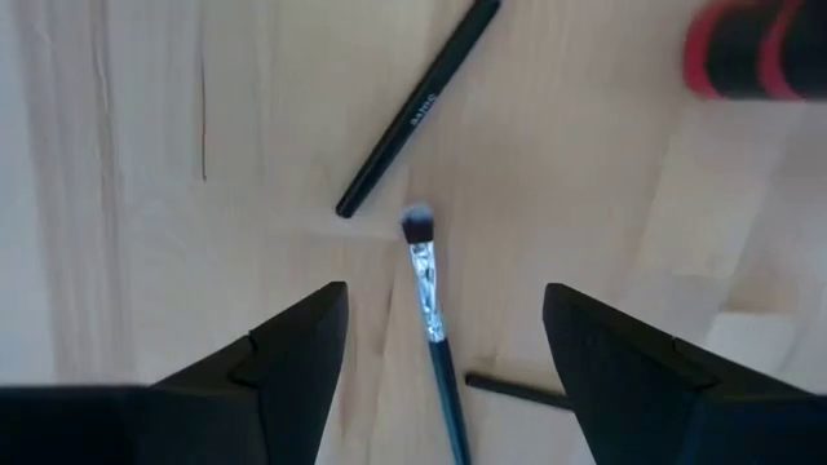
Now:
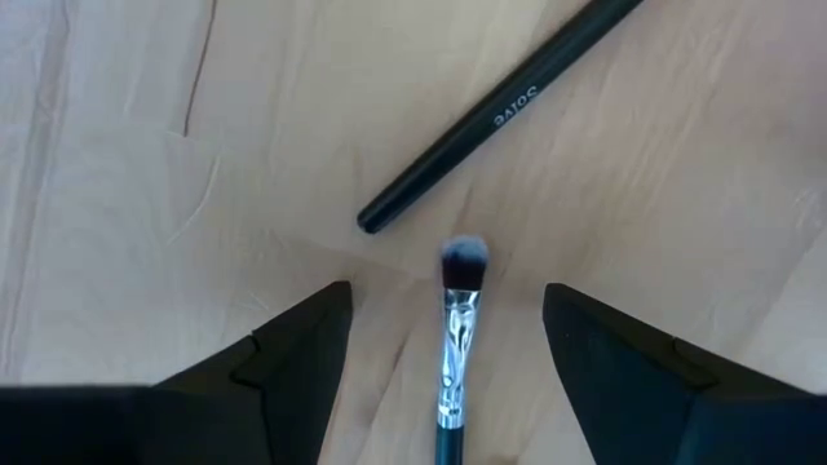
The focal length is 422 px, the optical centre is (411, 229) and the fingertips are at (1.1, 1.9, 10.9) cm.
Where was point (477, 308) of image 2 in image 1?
[434, 252]
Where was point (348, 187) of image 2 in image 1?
[323, 188]
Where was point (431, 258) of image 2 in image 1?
[394, 225]
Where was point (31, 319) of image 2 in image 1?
[133, 326]
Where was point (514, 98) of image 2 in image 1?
[420, 104]
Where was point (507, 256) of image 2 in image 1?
[448, 208]
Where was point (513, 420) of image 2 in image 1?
[483, 326]
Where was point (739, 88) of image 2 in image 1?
[583, 53]
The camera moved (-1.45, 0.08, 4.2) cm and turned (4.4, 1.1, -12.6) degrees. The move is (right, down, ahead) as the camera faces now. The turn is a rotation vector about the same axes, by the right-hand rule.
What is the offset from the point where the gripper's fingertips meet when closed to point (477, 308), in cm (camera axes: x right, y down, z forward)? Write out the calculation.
Match in image 1: (434, 252)
Lens distortion: small
With the camera's turn undone = (434, 252) rotated by (-4.4, -1.1, 12.6) degrees = (417, 288)
Disparity in x = 417 - 477 = -60 px
Pixels from centre = 417 - 411 = 6 px
Depth = (focal length · move right - pixels from centre · move ahead) / disparity = (422 · (-1.45) - 6 · 4.2) / (-60) = (-611.9 - 25.2) / (-60) = -637.1 / (-60) = 10.6 cm
Right of the camera = (x - centre x) · depth / focal length = (477 - 411) · 10.6 / 422 = 1.7 cm
Down from the camera = (y - centre y) · depth / focal length = (308 - 229) · 10.6 / 422 = 2.0 cm
Offset = (right, down, depth) - fingertips = (1.7, 2.0, 10.6) - (1.1, 1.9, 10.9) = (0.6, 0.1, -0.3) cm
Would closing now pinch that exact spot? yes
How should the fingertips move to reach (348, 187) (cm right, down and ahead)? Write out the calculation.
Match in image 1: (323, 188)
Lens distortion: small
With the camera's turn undone = (323, 188) rotated by (-4.4, -1.1, 12.6) degrees = (323, 201)
Disparity in x = 323 - 348 = -25 px
Pixels from centre = 323 - 411 = -88 px
Depth = (focal length · move right - pixels from centre · move ahead) / disparity = (422 · (-1.45) - (-88) · 4.2) / (-25) = (-611.9 - (-369.6)) / (-25) = -242.3 / (-25) = 9.7 cm
Right of the camera = (x - centre x) · depth / focal length = (348 - 411) · 9.7 / 422 = -1.4 cm
Down from the camera = (y - centre y) · depth / focal length = (187 - 229) · 9.7 / 422 = -1.0 cm
Offset = (right, down, depth) - fingertips = (-1.4, -1.0, 9.7) - (1.1, 1.9, 10.9) = (-2.5, -2.9, -1.2) cm
Would closing now pinch that exact spot? no
